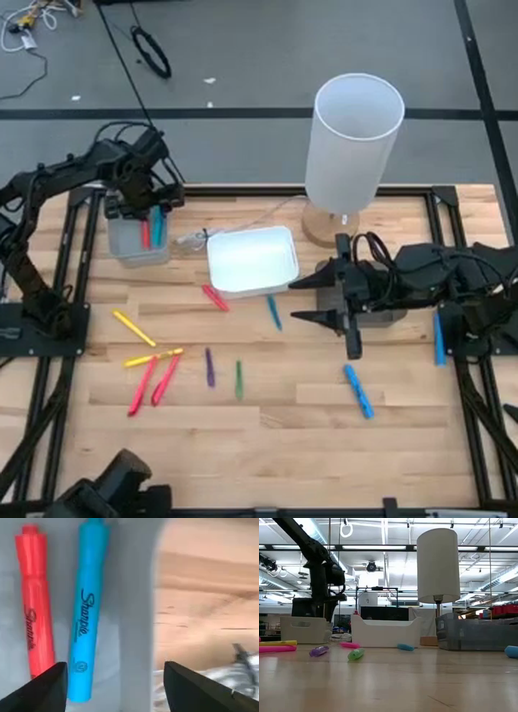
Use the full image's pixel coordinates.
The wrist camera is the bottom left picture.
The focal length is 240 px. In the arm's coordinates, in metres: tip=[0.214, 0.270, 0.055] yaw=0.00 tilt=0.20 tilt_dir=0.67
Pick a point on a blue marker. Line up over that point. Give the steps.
Blue marker: pixel (86, 609)
Where the gripper would land: (96, 639)
Error right in the image ≈ -0.010 m
Error up in the image ≈ 0.025 m
Image right, in the arm's axes = (cos(yaw), sin(yaw)) = (cos(0.00), sin(0.00)) = (1.000, 0.000)
Image up, in the arm's axes = (-sin(yaw), cos(yaw)) = (0.000, 1.000)
Move = error right * image right + error up * image up = -0.010 * (1.000, 0.000) + 0.025 * (0.000, 1.000) = (-0.010, 0.025) m
Goal = tip + move = (0.214, 0.270) + (-0.010, 0.025) = (0.204, 0.295) m
Distance to move = sqrt((-0.010)^2 + 0.025^2) = 0.027 m
Lined up before the move (within 0.02 m)? 0.027 >= 0.02, so no
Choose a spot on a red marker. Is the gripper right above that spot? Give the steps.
Red marker: pixel (34, 609)
Where the gripper would land: (96, 639)
Error right in the image ≈ -0.041 m
Error up in the image ≈ 0.026 m
Image right, in the arm's axes = (cos(yaw), sin(yaw)) = (cos(0.00), sin(0.00)) = (1.000, 0.000)
Image up, in the arm's axes = (-sin(yaw), cos(yaw)) = (0.000, 1.000)
Move = error right * image right + error up * image up = -0.041 * (1.000, 0.000) + 0.026 * (0.000, 1.000) = (-0.041, 0.026) m
Goal = tip + move = (0.214, 0.270) + (-0.041, 0.026) = (0.173, 0.296) m
Distance to move = sqrt((-0.041)^2 + 0.026^2) = 0.049 m
Lined up (within 0.02 m)? 0.049 >= 0.02, so no
